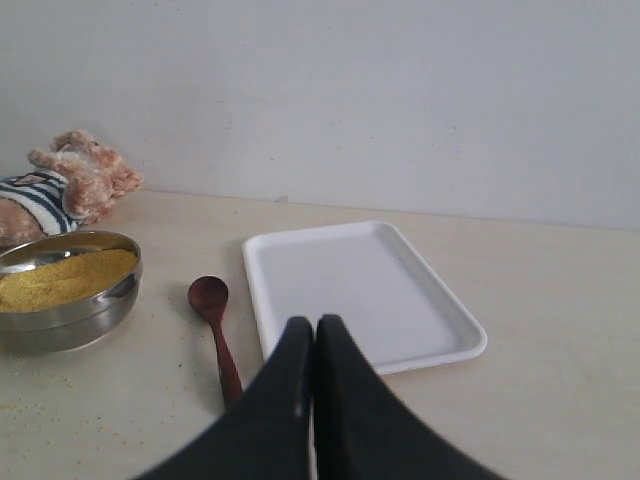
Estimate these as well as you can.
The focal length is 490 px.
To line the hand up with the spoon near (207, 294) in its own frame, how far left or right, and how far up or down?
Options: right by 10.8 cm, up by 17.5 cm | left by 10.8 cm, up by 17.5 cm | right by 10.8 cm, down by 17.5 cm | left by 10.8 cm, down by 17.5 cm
left by 10.8 cm, down by 17.5 cm
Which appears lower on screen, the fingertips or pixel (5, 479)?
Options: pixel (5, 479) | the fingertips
pixel (5, 479)
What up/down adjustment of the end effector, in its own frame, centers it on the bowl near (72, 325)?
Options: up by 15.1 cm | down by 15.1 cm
down by 15.1 cm
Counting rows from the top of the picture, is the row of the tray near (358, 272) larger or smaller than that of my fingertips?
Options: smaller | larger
smaller
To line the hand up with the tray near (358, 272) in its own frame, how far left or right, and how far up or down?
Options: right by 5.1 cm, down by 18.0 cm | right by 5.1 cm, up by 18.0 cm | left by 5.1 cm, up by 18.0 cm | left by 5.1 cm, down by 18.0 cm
right by 5.1 cm, down by 18.0 cm
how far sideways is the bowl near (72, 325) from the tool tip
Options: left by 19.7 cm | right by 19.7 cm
left by 19.7 cm
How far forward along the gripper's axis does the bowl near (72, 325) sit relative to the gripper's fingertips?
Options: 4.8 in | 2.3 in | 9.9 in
9.9 in
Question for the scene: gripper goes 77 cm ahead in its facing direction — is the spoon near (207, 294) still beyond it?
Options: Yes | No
No
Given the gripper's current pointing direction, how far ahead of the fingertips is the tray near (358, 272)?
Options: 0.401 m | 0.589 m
0.401 m
